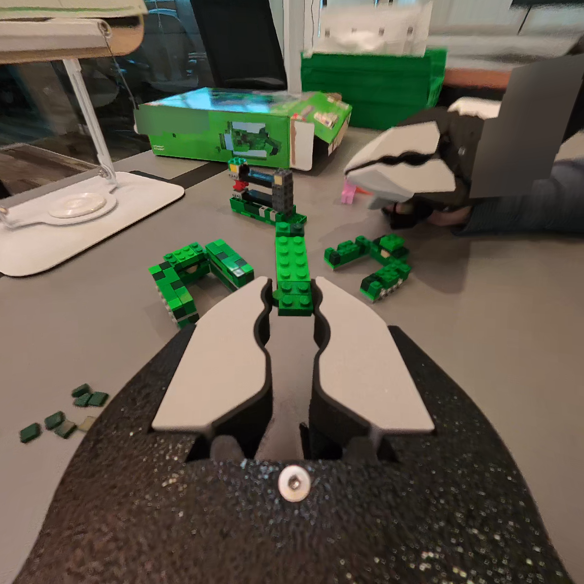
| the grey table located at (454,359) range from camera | 193 mm |
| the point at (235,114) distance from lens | 414 mm |
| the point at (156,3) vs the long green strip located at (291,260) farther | the point at (156,3) |
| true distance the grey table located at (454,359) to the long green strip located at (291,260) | 146 mm |
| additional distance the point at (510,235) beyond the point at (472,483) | 259 mm |
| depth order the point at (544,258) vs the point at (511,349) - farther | the point at (544,258) |
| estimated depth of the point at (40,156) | 2455 mm |
